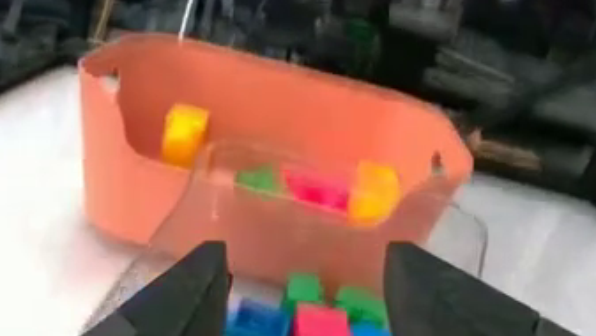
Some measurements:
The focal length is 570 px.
<question>Find the depth of the spot at pixel (573, 237).</question>
<answer>about 25.4 inches</answer>
<question>Less than 10 inches between the lens and the spot at pixel (73, 156)?</question>
<answer>no</answer>
<question>How much more distant from the viewpoint is the spot at pixel (30, 188) than the spot at pixel (473, 296)?</question>
<answer>about 14.2 inches</answer>
